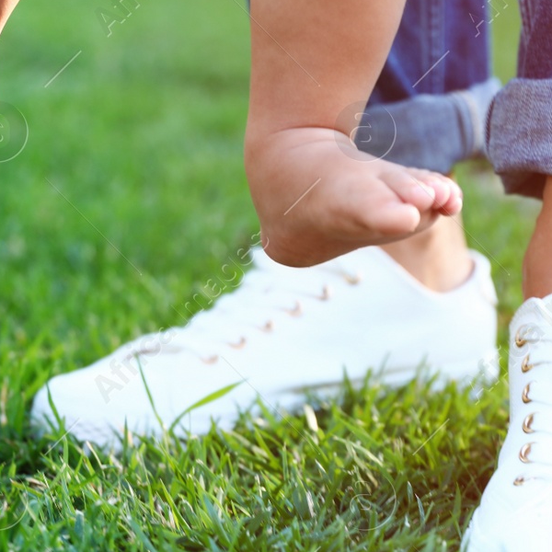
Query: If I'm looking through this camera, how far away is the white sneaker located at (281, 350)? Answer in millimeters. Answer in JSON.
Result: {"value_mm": 959}
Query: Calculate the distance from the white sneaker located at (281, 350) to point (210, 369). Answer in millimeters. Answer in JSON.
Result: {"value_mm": 46}
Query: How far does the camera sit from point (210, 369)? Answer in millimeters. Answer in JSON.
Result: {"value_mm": 945}
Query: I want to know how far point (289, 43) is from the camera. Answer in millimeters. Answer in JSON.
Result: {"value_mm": 765}
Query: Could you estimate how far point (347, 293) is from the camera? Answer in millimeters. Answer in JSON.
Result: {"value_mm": 976}
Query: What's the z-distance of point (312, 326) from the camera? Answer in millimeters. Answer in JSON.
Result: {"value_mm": 971}
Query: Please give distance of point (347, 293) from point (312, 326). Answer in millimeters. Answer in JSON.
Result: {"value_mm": 30}
